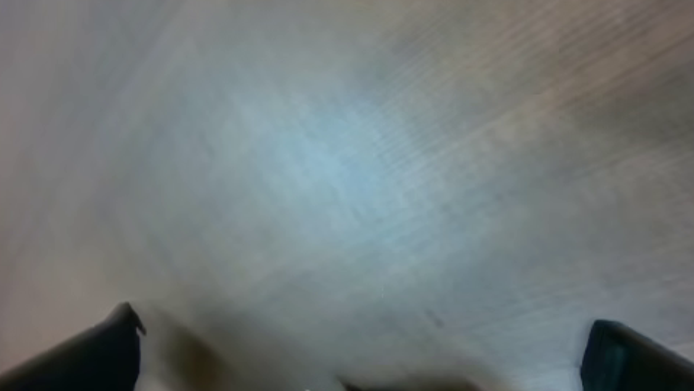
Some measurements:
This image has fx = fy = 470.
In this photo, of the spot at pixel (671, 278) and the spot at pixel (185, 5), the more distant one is the spot at pixel (185, 5).
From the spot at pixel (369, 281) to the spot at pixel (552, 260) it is 0.084 m.
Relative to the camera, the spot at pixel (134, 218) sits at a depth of 0.319 m.
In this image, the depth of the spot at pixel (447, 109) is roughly 0.178 m.
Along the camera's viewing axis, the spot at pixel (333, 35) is 0.198 m out.
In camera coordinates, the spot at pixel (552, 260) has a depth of 0.172 m.
